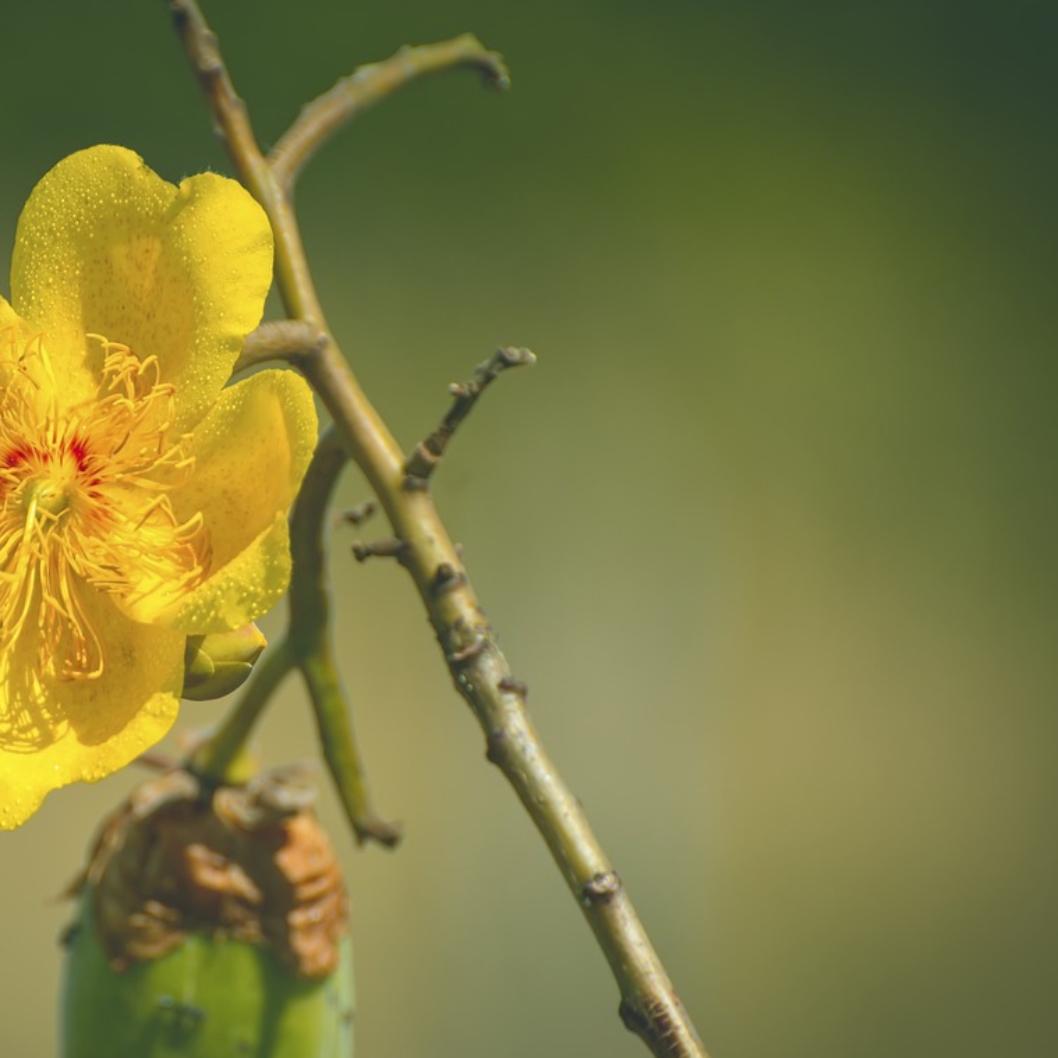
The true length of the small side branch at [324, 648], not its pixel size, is 7.1cm.
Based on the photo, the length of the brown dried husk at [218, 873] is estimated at 4.8cm.
